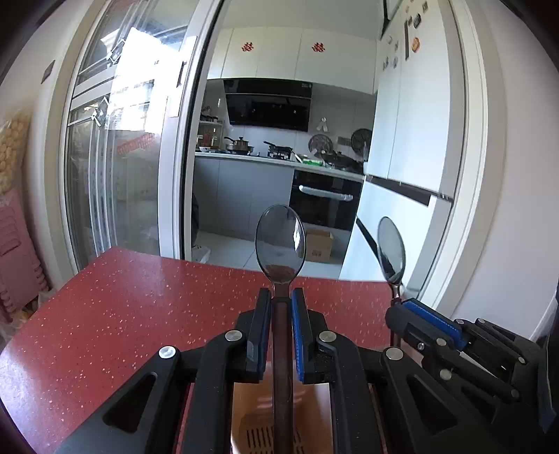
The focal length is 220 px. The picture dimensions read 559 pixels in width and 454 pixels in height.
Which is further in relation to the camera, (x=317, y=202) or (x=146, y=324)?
(x=317, y=202)

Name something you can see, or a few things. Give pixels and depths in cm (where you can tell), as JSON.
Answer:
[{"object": "glass sliding door", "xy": [115, 157]}, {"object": "red speckled table", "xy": [122, 314], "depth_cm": 26.8}, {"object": "metal spoon", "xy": [280, 241], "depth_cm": 13.1}, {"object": "slotted utensil basket", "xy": [259, 437]}, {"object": "white fridge", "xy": [412, 140], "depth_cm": 59.0}]

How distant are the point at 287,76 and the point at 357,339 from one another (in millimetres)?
2079

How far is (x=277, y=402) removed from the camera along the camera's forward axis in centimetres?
7.0

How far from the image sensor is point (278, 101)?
187.8 centimetres

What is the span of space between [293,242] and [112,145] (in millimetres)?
667

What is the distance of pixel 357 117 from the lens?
6.353ft

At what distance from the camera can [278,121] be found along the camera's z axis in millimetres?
2035

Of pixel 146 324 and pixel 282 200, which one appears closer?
pixel 146 324

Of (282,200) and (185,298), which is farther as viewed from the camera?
(282,200)

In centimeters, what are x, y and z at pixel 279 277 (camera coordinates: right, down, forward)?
(-0.1, 2.2, 12.3)

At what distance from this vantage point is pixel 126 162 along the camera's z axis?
48.6 cm

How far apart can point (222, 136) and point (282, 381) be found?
251.7 cm

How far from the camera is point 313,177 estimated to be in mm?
1755

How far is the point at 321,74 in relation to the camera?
4.992 ft

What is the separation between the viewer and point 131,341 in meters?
0.229

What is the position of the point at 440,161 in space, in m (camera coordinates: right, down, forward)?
(0.410, -0.200, 0.422)

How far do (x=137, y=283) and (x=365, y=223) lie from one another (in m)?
1.076
